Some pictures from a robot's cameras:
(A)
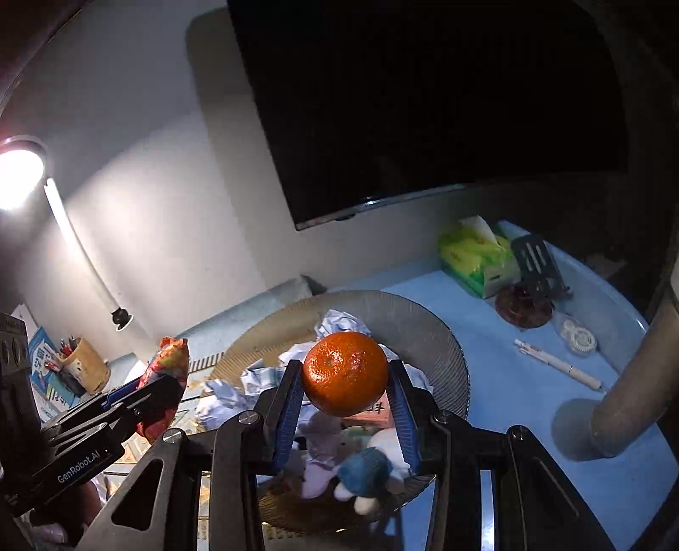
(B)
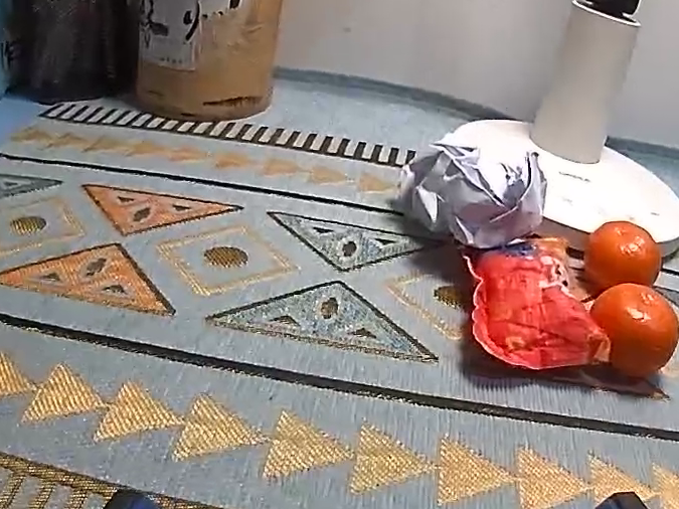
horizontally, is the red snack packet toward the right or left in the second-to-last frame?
left
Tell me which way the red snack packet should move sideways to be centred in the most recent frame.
left
